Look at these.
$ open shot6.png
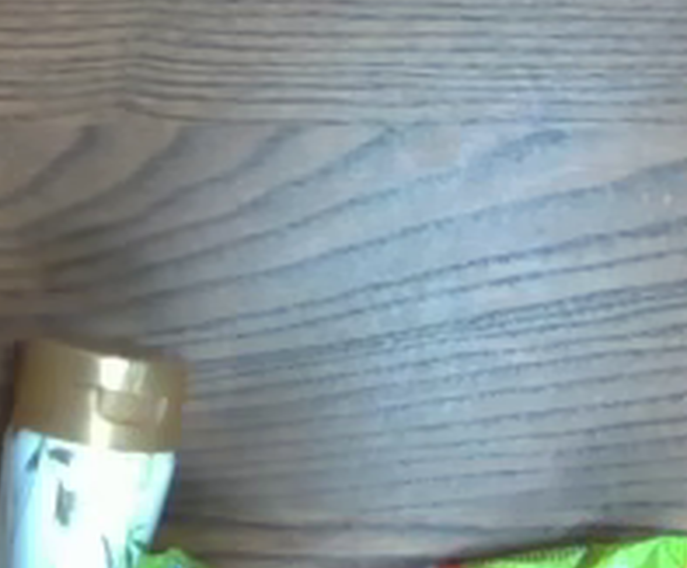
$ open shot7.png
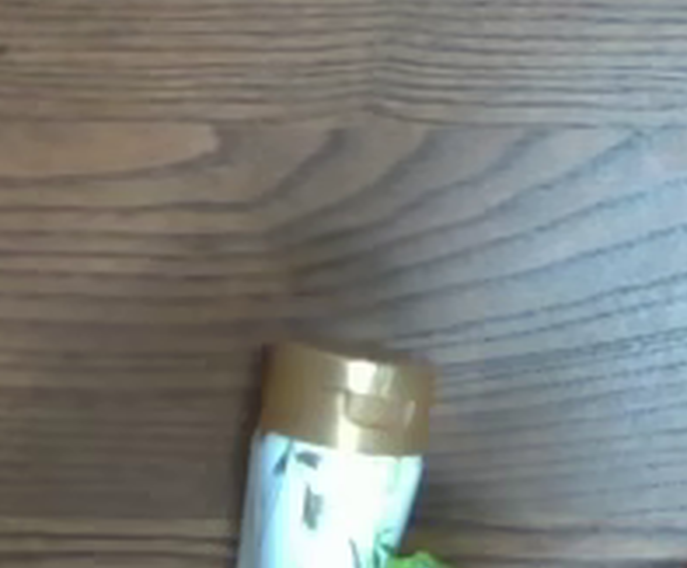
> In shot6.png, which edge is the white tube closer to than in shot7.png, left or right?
left
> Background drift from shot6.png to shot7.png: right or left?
right
